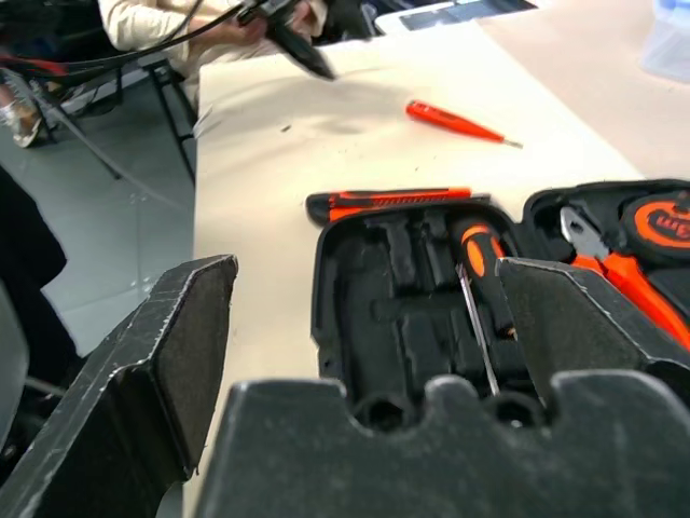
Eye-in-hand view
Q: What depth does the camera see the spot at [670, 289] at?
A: Roughly 24.8 centimetres from the viewpoint.
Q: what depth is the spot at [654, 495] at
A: Its depth is about 4.0 centimetres.
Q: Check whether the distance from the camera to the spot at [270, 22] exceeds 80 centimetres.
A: no
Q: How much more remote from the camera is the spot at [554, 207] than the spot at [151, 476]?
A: 24.6 centimetres.
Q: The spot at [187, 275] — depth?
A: 7.6 centimetres.
